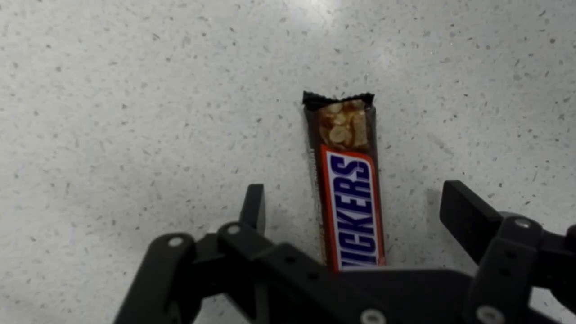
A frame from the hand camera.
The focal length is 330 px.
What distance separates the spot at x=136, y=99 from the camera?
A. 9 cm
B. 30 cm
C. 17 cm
C.
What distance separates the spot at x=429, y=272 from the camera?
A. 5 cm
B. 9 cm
B.
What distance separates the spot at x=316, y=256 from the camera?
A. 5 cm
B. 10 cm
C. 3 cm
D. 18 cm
D.
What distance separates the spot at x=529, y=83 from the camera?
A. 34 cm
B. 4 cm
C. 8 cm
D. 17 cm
D.
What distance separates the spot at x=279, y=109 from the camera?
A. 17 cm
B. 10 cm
A.
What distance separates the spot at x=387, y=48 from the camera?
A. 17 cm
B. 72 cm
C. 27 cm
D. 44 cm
A.
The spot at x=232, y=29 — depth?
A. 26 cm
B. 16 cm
B.
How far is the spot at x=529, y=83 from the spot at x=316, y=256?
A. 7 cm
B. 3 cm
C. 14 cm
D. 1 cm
C.
